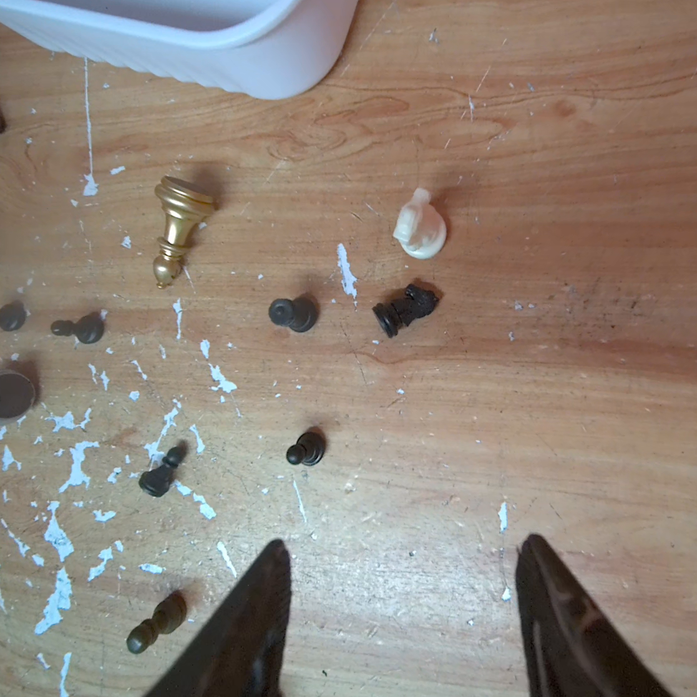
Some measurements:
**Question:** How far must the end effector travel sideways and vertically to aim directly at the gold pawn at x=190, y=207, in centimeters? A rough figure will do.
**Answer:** 12 cm to the left and 4 cm up

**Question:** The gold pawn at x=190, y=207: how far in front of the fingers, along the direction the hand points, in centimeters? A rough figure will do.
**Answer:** 16 cm

